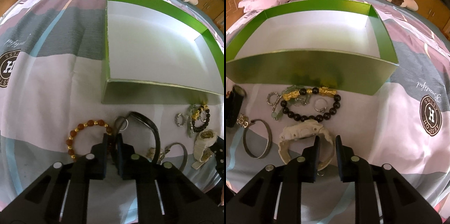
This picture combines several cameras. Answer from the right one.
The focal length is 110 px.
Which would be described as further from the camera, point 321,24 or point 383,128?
point 321,24

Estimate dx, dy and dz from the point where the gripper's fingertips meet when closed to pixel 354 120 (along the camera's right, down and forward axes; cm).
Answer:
(3.2, -2.6, 0.7)

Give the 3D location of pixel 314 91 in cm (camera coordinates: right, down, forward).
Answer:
(-3.0, -2.7, 13.3)

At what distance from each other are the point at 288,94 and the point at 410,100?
0.189m

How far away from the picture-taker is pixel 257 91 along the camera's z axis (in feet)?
0.449

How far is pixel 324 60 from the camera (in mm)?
88

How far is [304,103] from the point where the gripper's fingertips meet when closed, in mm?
58

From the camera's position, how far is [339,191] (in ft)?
0.360

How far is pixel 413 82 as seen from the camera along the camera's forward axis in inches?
6.35

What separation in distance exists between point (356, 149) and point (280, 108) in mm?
116

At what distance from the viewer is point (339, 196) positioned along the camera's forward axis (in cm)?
10.8

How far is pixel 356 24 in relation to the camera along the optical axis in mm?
191

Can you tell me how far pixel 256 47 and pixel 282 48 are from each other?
0.089m

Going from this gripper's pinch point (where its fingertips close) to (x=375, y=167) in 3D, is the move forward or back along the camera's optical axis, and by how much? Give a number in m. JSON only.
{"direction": "back", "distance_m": 0.057}

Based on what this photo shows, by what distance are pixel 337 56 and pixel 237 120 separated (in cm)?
17.9

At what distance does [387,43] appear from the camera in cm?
9.6

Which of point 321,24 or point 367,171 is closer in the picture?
point 367,171

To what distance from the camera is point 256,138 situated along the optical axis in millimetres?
118

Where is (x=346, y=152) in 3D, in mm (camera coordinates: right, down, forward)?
(8, 36, 88)

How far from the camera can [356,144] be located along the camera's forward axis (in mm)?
127

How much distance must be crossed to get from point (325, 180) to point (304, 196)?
0.040 metres

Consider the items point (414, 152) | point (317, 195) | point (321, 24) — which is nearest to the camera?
point (317, 195)

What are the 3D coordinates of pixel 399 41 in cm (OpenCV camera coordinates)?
(15.8, -17.2, 18.7)

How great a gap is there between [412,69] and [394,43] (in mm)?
75

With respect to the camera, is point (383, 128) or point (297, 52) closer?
point (297, 52)

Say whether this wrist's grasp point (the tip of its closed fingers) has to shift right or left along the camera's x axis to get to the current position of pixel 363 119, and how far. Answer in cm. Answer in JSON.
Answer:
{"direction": "right", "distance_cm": 4.4}

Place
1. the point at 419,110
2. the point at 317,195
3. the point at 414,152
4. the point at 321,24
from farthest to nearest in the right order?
1. the point at 321,24
2. the point at 419,110
3. the point at 414,152
4. the point at 317,195
